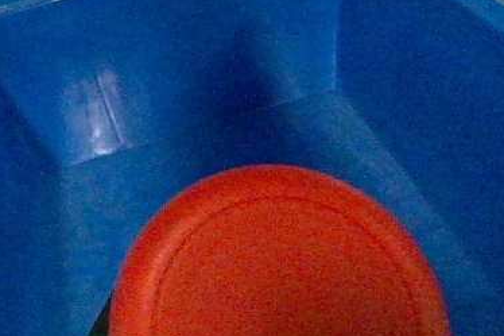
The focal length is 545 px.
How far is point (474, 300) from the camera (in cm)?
35.6
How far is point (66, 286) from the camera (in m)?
0.435
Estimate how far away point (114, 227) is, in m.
0.472
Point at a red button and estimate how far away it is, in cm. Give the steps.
Pixel: (280, 317)
Opposite edges: (110, 313), (446, 313)
Size in pixels = 446 - 110 = 336 px
Real size ≈ 4.0 cm
Depth = focal length × real size / size in pixels = 545 × 4.0 / 336 = 6.5 cm
